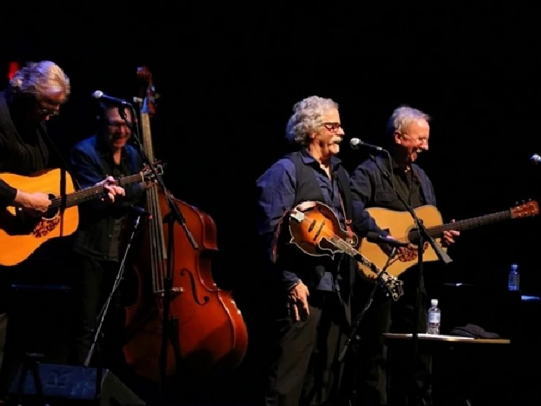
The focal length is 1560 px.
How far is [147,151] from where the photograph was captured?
29.7ft

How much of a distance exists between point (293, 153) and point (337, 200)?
404 millimetres

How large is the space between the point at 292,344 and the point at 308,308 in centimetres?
25

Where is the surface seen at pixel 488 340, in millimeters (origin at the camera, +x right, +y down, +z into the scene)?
(1279, 803, 9147)

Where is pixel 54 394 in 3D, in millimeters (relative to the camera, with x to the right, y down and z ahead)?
(-1076, 951, 7778)

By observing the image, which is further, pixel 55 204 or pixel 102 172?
pixel 102 172

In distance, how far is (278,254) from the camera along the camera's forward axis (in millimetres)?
8656

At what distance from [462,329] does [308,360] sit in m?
1.35

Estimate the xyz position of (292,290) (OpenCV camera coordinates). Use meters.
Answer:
(0.12, 0.47, 8.38)

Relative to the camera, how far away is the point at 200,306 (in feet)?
29.4

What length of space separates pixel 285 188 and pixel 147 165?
2.66ft

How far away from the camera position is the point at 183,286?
9.02 meters

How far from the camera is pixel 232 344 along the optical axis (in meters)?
8.93

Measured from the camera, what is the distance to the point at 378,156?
10.8 m

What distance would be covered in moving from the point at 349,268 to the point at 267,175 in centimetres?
72

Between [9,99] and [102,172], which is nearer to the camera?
[9,99]

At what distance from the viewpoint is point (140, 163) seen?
1009 centimetres

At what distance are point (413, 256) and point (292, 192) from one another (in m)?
1.92

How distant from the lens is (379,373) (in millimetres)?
9749

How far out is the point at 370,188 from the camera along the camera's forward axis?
34.5ft
